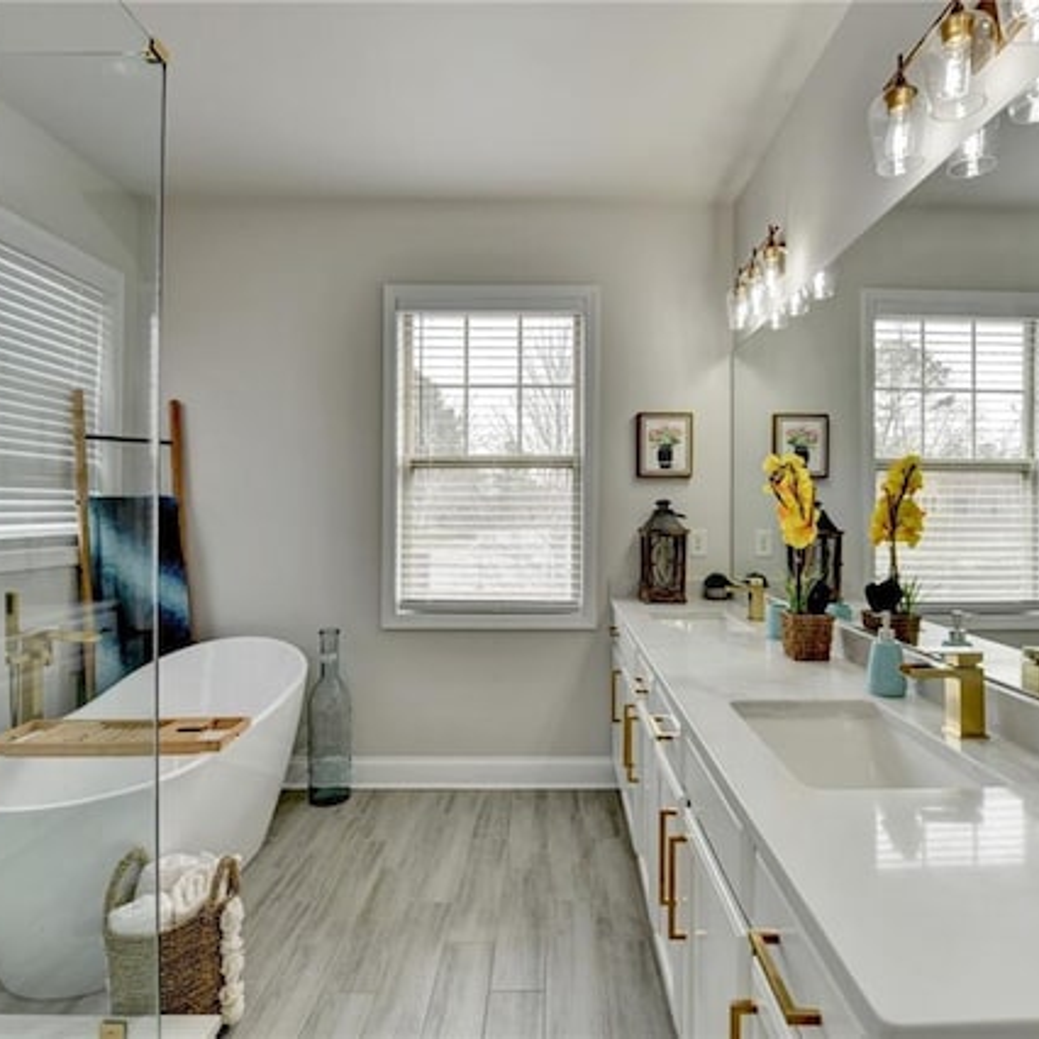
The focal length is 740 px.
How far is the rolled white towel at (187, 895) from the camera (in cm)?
189.4
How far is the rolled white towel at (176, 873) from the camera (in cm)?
197.9
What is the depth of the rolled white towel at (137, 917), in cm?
170.5
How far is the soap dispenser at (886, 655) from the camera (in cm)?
165.1
